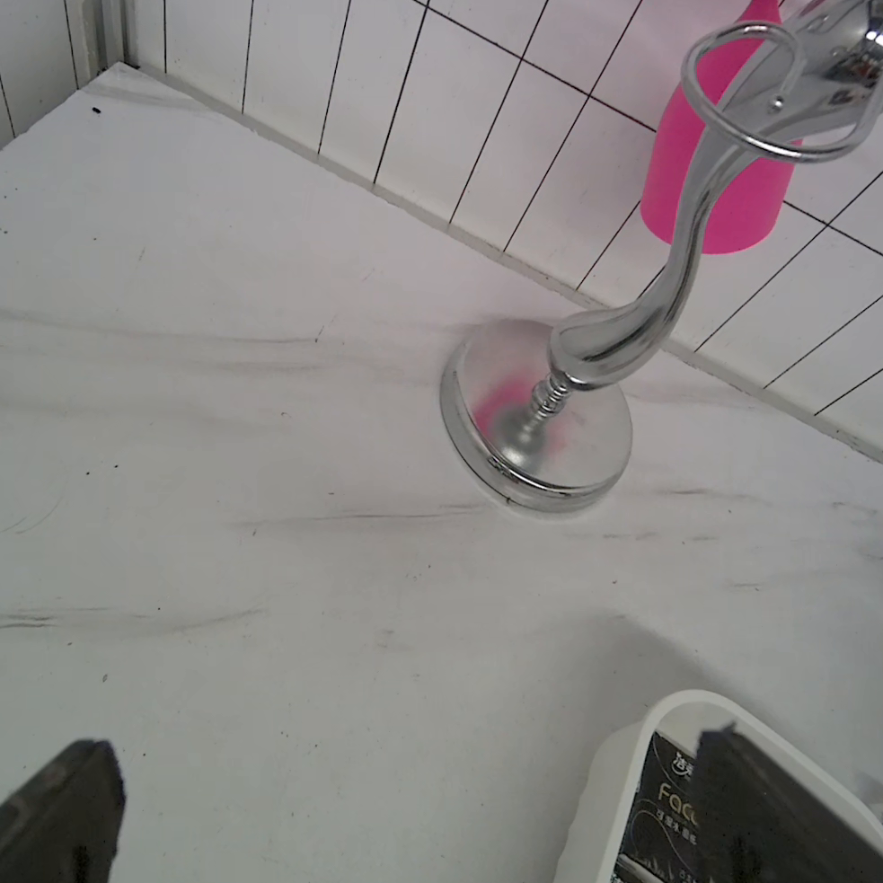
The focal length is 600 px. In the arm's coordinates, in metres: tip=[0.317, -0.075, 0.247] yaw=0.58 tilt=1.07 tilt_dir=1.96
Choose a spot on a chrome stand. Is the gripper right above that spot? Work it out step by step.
Chrome stand: pixel (535, 409)
Spot straight below the gripper: (226, 808)
Gap right in the picture ~ 0.180 m
Gap up in the picture ~ 0.226 m
Picture right, in the arm's axes = (cos(yaw), sin(yaw)) = (cos(0.58), sin(0.58)) = (0.836, 0.548)
Picture up, in the arm's axes = (-sin(yaw), cos(yaw)) = (-0.548, 0.836)
Move = gap right * picture right + gap up * picture up = 0.180 * (0.836, 0.548) + 0.226 * (-0.548, 0.836) = (0.027, 0.288) m
New position = tip + move = (0.317, -0.075) + (0.027, 0.288) = (0.344, 0.213) m
Length of the move = sqrt(0.027**2 + 0.288**2) = 0.289 m
Lined up (within 0.02 m)? 0.289 >= 0.02, so no
